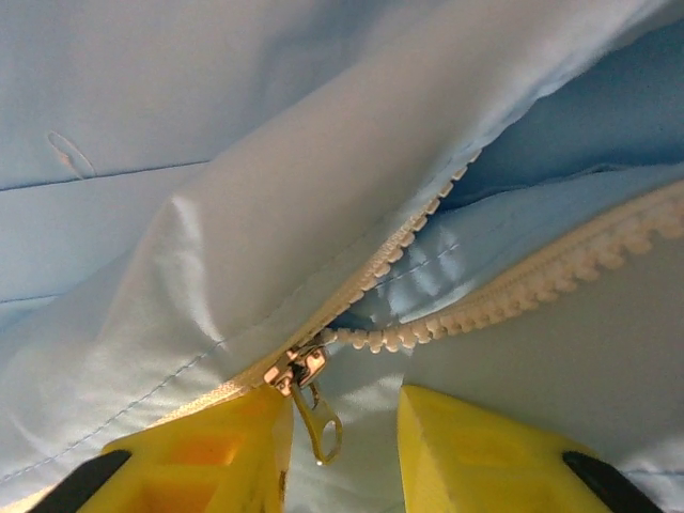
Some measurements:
### dist the metal zipper slider @ (294, 369) to pixel (80, 254)?
1: 7.9 centimetres
2: 4.1 centimetres
1

### please estimate depth for pixel (388, 131)
1: 3.7 centimetres
2: 7.2 centimetres
3: 13.8 centimetres
2

### Looking at this photo, what's the depth of the metal zipper slider @ (294, 369)?
1: 19.0 centimetres
2: 40.5 centimetres
3: 8.9 centimetres
3

### please estimate depth for pixel (454, 384)
1: 8.2 centimetres
2: 5.6 centimetres
1

### Tell me how far into the scene pixel (519, 108) sits, measured from the camera.
1: 7.1 centimetres
2: 3.9 centimetres
1

